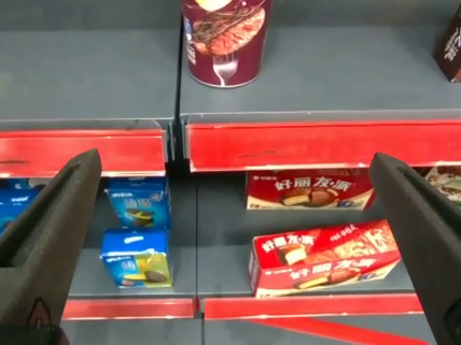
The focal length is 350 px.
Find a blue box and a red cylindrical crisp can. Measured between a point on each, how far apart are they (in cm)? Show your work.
Blue box: pixel (139, 193), depth: about 56.9 cm
Red cylindrical crisp can: pixel (227, 4), depth: about 24.8 cm
Offset in the image plane: about 20.1 cm
Depth offset = 56.9 - 24.8 = 32.1 cm
Total distance = sqrt(offset in the image plane^2 + depth offset^2) = sqrt(20.1^2 + 32.1^2) = 37.9 cm
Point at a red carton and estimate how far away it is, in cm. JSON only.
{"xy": [320, 258], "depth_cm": 50.8}
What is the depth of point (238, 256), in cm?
62.6
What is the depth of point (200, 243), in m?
0.643
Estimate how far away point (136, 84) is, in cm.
30.7
